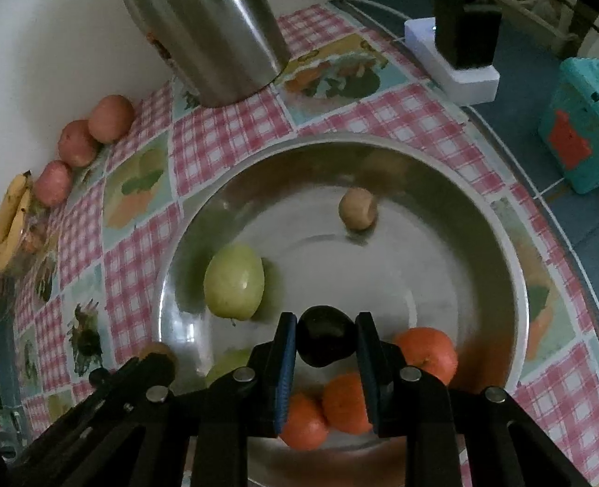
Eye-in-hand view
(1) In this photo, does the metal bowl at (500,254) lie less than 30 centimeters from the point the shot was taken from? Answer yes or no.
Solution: Yes
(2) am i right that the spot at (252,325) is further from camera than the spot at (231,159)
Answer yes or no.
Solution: No
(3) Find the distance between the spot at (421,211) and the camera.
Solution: Approx. 16.7 centimeters
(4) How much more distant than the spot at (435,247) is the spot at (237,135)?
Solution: Approx. 8.7 centimeters
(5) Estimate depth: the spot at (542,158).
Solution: Approx. 15.7 centimeters
